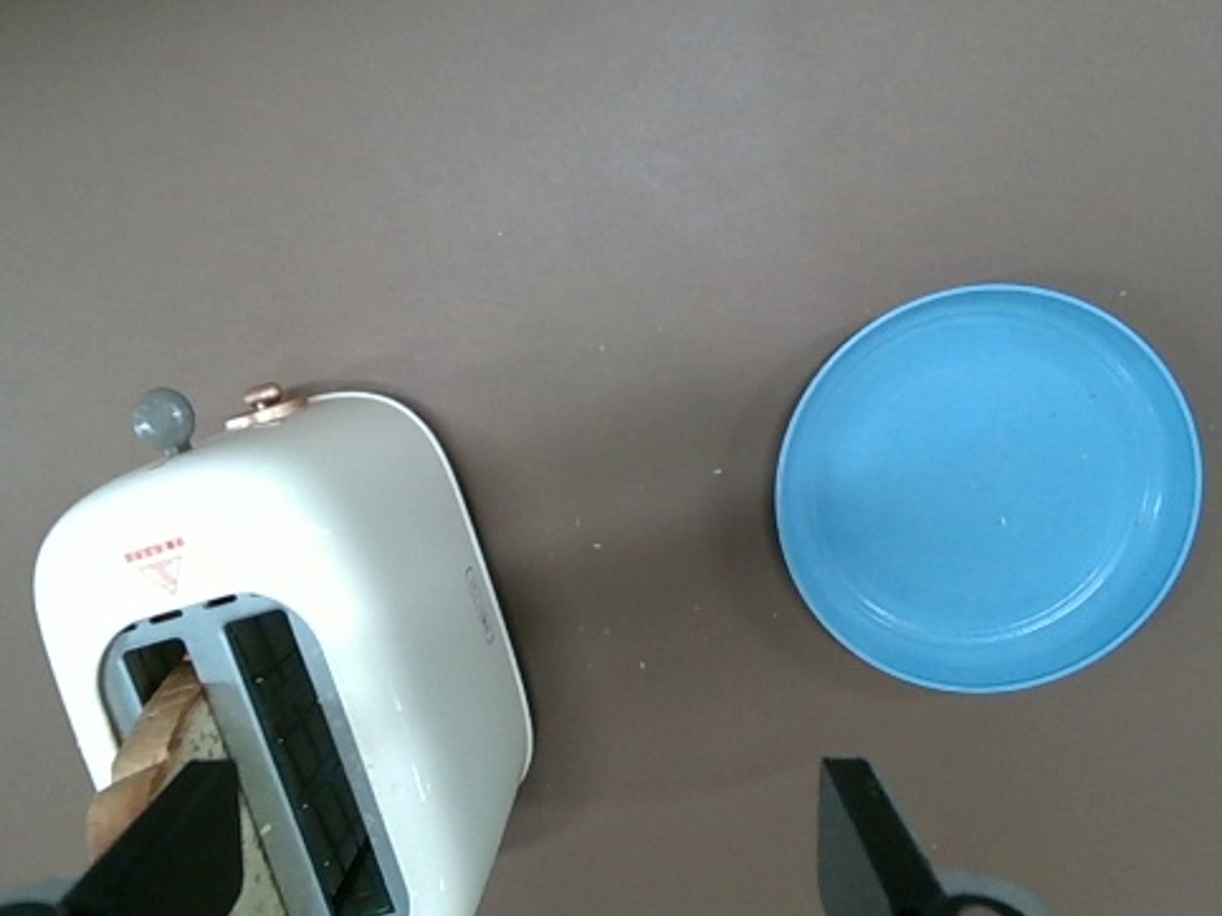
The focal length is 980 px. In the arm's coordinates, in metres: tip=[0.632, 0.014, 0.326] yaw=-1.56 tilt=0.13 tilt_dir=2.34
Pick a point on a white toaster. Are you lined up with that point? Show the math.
White toaster: at (347, 578)
Where the gripper would land: (635, 415)
Offset right in the picture ≈ -0.095 m
Offset up in the picture ≈ -0.030 m
Picture right, in the arm's axes = (cos(yaw), sin(yaw)) = (cos(-1.56), sin(-1.56)) = (0.011, -1.000)
Picture up, in the arm's axes = (-sin(yaw), cos(yaw)) = (1.000, 0.011)
Move = offset right * picture right + offset up * picture up = -0.095 * (0.011, -1.000) + (-0.030) * (1.000, 0.011) = (-0.031, 0.095) m
Goal = tip + move = (0.632, 0.014) + (-0.031, 0.095) = (0.601, 0.109) m
Length of the move = sqrt((-0.031)^2 + 0.095^2) = 0.100 m
Lined up (within 0.02 m)? 0.100 >= 0.02, so no
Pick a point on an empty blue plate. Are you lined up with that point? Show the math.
Empty blue plate: at (990, 487)
Where the gripper would land: (635, 415)
Offset right in the picture ≈ 0.175 m
Offset up in the picture ≈ -0.036 m
Picture right, in the arm's axes = (cos(yaw), sin(yaw)) = (cos(-1.56), sin(-1.56)) = (0.011, -1.000)
Picture up, in the arm's axes = (-sin(yaw), cos(yaw)) = (1.000, 0.011)
Move = offset right * picture right + offset up * picture up = 0.175 * (0.011, -1.000) + (-0.036) * (1.000, 0.011) = (-0.034, -0.175) m
Goal = tip + move = (0.632, 0.014) + (-0.034, -0.175) = (0.598, -0.161) m
Length of the move = sqrt((-0.034)^2 + (-0.175)^2) = 0.178 m
Lined up (within 0.02 m)? 0.178 >= 0.02, so no
